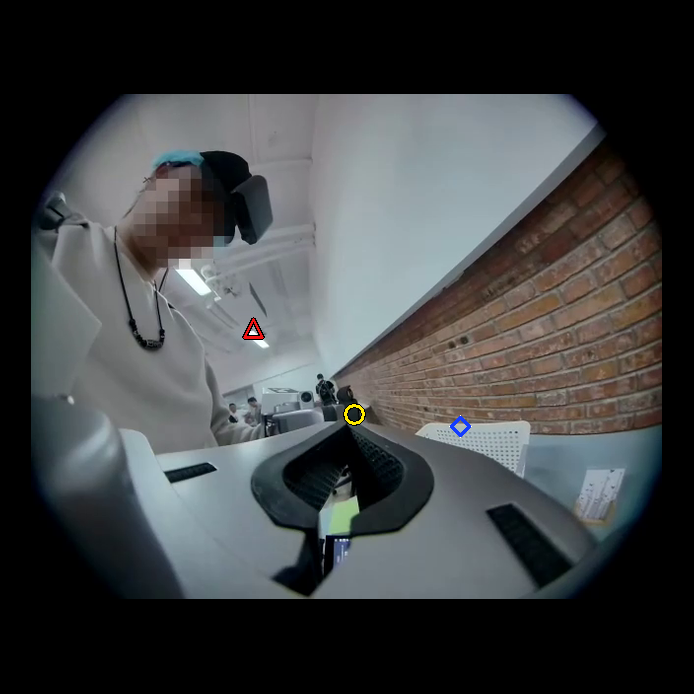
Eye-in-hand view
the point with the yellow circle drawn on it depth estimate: 147 centimeters
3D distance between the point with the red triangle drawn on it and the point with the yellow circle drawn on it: 257 centimeters
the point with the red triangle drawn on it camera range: 271 centimeters
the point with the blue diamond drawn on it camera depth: 37 centimeters
